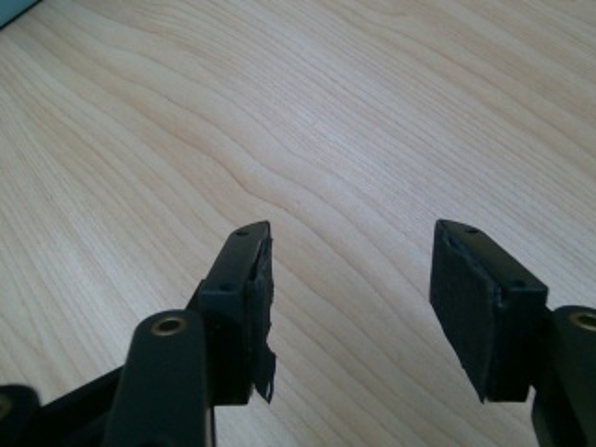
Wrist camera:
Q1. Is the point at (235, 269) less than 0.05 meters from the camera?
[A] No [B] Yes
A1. [A] No

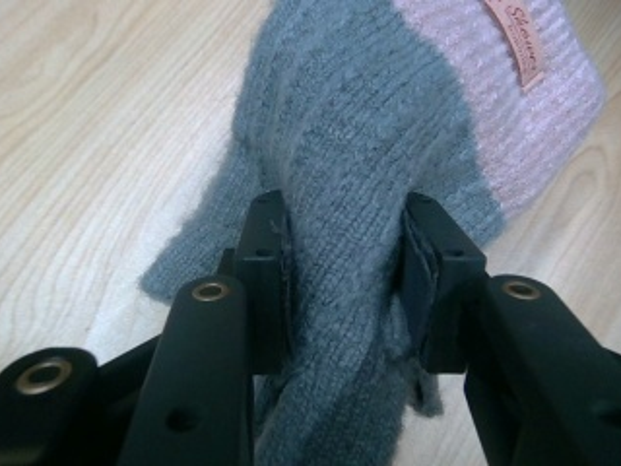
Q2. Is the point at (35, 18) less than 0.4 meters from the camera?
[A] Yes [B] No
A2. [A] Yes

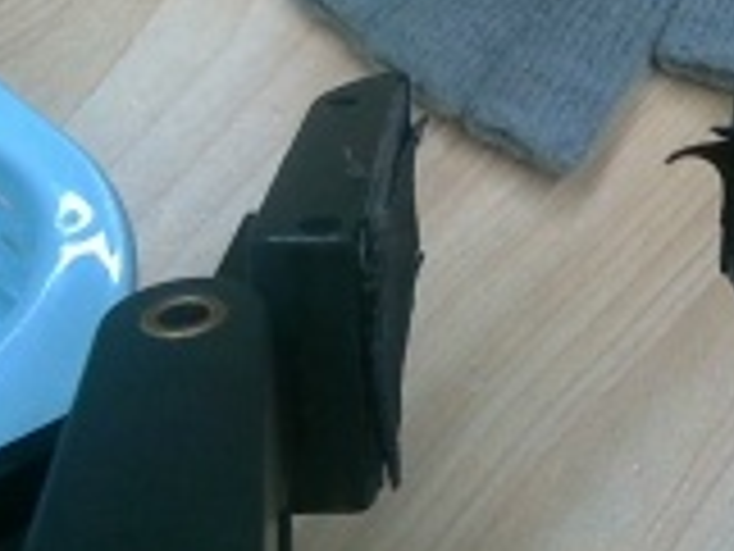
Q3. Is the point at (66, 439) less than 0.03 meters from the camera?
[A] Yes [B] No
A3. [B] No

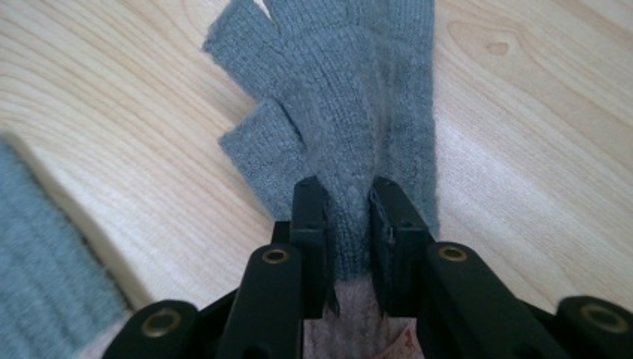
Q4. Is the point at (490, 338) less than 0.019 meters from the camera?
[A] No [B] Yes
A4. [A] No

